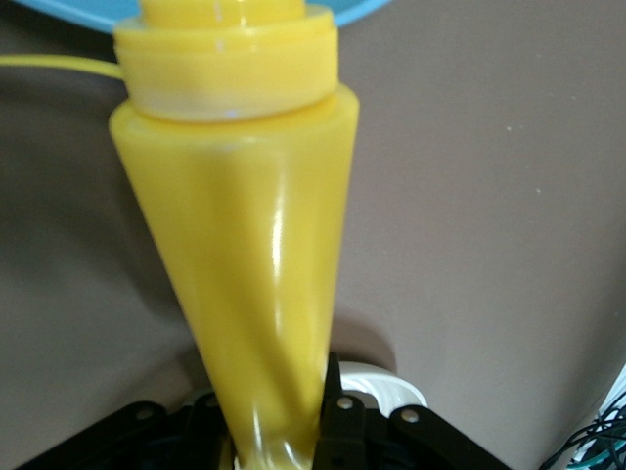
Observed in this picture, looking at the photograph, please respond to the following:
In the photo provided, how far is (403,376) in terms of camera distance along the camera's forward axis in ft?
0.866

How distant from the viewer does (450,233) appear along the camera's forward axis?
0.209m

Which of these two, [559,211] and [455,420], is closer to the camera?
[559,211]

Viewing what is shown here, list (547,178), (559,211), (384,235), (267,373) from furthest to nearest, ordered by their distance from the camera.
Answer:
(559,211)
(547,178)
(384,235)
(267,373)

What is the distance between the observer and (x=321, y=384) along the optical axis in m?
0.116

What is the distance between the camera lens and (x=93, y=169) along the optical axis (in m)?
0.121

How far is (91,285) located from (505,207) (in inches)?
8.32

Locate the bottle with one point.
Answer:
(245, 245)

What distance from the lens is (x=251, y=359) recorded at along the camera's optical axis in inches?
3.80

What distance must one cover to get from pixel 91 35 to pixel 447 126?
0.140 m

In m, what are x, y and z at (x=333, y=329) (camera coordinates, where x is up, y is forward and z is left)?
(-0.051, 0.207, -0.009)

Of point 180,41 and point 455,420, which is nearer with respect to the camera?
point 180,41

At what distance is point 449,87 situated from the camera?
0.532 feet

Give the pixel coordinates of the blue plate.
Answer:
[362, 9]

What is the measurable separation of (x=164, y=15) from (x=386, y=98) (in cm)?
10.1

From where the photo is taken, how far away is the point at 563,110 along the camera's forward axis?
19.9 centimetres

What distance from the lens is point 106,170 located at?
0.402ft

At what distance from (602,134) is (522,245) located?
0.078 metres

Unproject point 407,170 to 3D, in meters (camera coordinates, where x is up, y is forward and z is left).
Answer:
(0.030, 0.175, -0.042)
